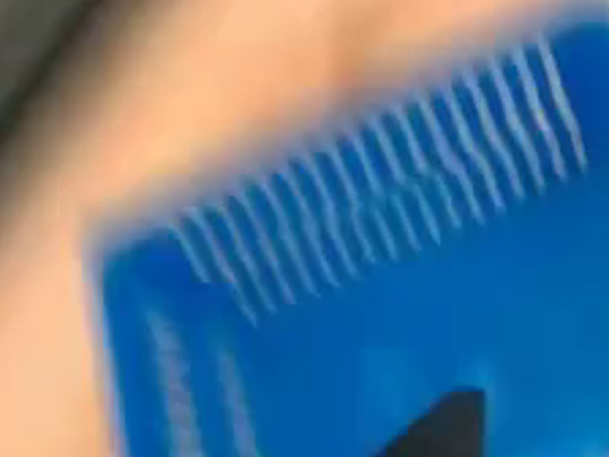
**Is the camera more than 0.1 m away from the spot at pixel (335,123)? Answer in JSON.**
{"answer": true}

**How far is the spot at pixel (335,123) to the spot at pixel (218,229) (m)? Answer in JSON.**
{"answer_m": 0.044}

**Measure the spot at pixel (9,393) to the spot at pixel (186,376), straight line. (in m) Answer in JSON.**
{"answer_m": 0.095}

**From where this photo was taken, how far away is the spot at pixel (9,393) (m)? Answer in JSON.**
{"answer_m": 0.321}

